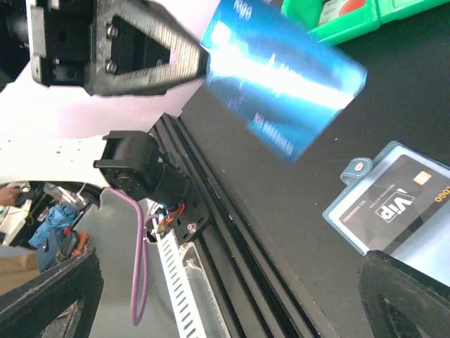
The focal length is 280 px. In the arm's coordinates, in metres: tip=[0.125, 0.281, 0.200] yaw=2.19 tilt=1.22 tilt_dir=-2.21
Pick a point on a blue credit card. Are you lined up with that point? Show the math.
Blue credit card: pixel (288, 84)
Going straight down, the gripper lands at: (388, 329)
Offset right in the picture ≈ 0.032 m, after correcting for the viewing angle (in raw pixels, the point is left of the landing spot)
Offset up in the picture ≈ 0.080 m
Picture right, in the arm's axes = (cos(yaw), sin(yaw)) = (cos(2.19), sin(2.19)) = (-0.580, 0.814)
Picture up, in the arm's axes = (-sin(yaw), cos(yaw)) = (-0.814, -0.580)
Move = offset right · picture right + offset up · picture up = 0.032 · (-0.580, 0.814) + 0.080 · (-0.814, -0.580) = (-0.084, -0.020) m
New position = tip + move = (0.125, 0.281) + (-0.084, -0.020) = (0.041, 0.261) m
Distance to move = √((-0.084)² + (-0.020)²) = 0.086 m
Lined up (within 0.02 m)? 0.086 ≥ 0.02, so no
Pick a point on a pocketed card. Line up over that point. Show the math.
Pocketed card: pixel (383, 208)
Going straight down, the gripper lands at: (388, 329)
Offset right in the picture ≈ 0.029 m
Offset up in the picture ≈ 0.091 m
Picture right, in the arm's axes = (cos(yaw), sin(yaw)) = (cos(2.19), sin(2.19)) = (-0.580, 0.814)
Picture up, in the arm's axes = (-sin(yaw), cos(yaw)) = (-0.814, -0.580)
Move = offset right · picture right + offset up · picture up = 0.029 · (-0.580, 0.814) + 0.091 · (-0.814, -0.580) = (-0.091, -0.029) m
New position = tip + move = (0.125, 0.281) + (-0.091, -0.029) = (0.034, 0.252) m
Distance to move = √((-0.091)² + (-0.029)²) = 0.096 m
Lined up already (within 0.02 m)? 0.096 ≥ 0.02, so no
